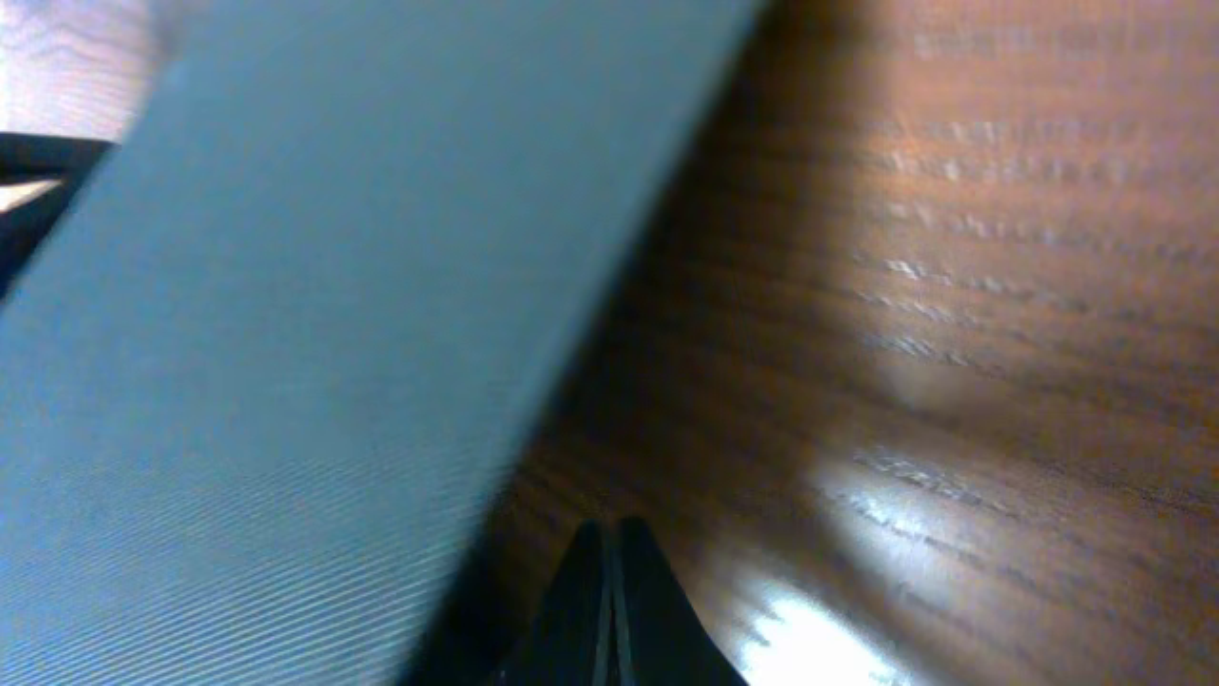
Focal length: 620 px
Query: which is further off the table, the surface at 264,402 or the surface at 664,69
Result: The surface at 264,402.
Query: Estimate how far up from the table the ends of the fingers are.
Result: 1.7 centimetres.
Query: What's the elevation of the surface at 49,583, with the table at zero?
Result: 7.2 centimetres.
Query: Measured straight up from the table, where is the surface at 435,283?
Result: 3.6 centimetres.
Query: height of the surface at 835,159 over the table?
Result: 0.0 centimetres.
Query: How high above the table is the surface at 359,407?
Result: 4.5 centimetres.
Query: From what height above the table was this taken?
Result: 8.7 centimetres.
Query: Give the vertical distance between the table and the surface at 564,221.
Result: 2.9 centimetres.
